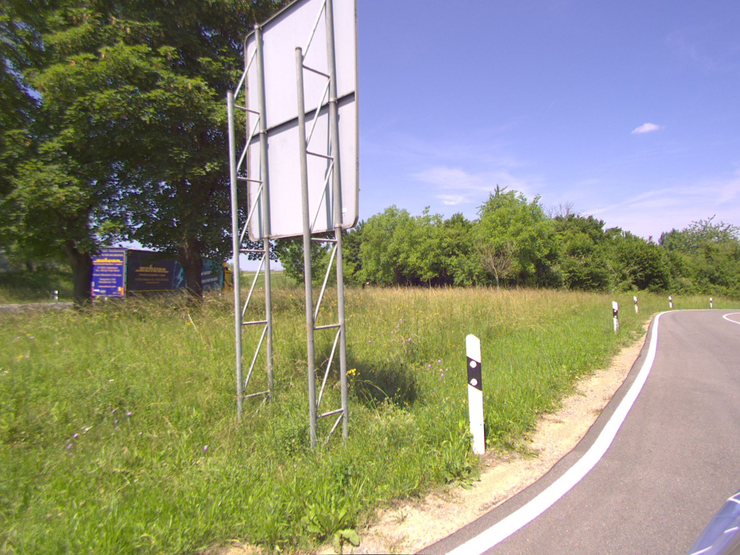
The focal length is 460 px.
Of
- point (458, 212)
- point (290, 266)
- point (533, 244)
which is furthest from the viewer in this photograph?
point (458, 212)

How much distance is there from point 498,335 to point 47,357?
365 inches

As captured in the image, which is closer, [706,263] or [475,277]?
[475,277]

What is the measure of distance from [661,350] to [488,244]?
28819 millimetres

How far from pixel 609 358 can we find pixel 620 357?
1.59 ft

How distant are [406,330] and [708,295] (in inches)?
2030

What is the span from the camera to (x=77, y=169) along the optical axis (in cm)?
1170

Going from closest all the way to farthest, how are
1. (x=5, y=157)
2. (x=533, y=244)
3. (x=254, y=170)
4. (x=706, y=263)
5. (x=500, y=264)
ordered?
(x=254, y=170), (x=5, y=157), (x=500, y=264), (x=533, y=244), (x=706, y=263)

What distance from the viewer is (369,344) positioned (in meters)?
7.77

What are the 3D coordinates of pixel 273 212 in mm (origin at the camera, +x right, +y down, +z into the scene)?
(-1149, -749, 5487)

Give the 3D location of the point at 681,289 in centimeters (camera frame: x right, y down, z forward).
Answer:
(3394, 121, 4956)

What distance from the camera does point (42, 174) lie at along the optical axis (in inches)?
457

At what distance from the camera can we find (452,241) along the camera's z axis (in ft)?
147

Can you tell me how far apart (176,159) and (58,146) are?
370cm

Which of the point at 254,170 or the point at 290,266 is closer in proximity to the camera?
the point at 254,170

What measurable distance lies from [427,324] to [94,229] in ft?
28.0

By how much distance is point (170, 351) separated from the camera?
6543 millimetres

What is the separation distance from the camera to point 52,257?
15.6 meters

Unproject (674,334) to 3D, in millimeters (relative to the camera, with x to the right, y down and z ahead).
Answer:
(9141, 1652, 13703)

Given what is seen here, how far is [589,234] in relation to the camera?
52714 mm

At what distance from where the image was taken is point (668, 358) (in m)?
9.19

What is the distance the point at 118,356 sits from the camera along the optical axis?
6476mm

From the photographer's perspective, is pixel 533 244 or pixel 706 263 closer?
pixel 533 244
